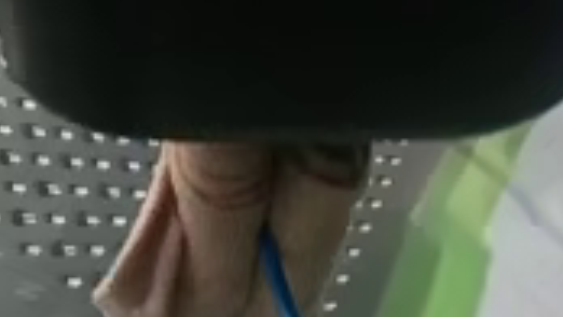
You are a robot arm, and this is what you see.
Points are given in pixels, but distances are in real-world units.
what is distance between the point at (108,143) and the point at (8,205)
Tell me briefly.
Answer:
6.3 centimetres
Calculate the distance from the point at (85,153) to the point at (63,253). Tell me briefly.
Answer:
Roughly 5.4 centimetres.
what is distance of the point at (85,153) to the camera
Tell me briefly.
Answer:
I'd estimate 41.4 centimetres.
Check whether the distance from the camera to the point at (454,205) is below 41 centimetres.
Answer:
no
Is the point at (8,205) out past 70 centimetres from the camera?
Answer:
no
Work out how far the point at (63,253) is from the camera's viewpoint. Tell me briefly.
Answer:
37.7 centimetres or so.
